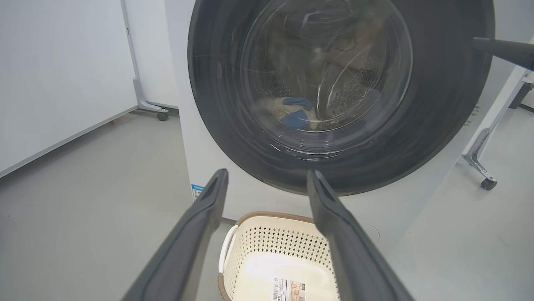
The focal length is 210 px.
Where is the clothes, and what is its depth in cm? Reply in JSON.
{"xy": [297, 115], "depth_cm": 52.9}
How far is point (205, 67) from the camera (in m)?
0.369
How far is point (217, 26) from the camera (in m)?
0.344
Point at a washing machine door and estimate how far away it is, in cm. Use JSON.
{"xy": [437, 104], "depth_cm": 31.9}
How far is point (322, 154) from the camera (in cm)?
44.4
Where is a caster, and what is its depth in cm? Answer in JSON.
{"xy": [486, 182], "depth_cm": 90.6}
